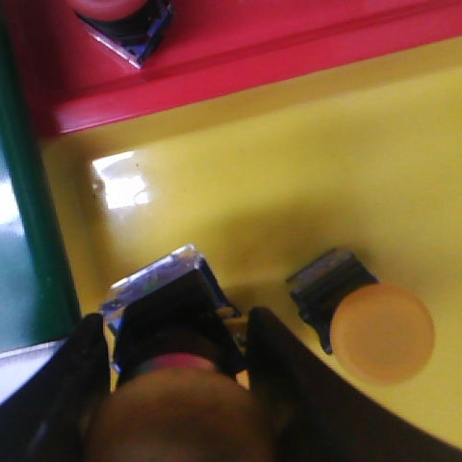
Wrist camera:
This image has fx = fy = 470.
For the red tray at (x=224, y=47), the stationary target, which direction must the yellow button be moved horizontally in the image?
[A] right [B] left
B
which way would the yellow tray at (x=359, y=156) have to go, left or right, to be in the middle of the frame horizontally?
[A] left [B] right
A
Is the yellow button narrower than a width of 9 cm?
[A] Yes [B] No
A
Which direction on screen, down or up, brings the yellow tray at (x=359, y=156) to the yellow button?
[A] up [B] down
B
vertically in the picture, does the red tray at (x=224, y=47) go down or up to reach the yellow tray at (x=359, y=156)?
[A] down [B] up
A
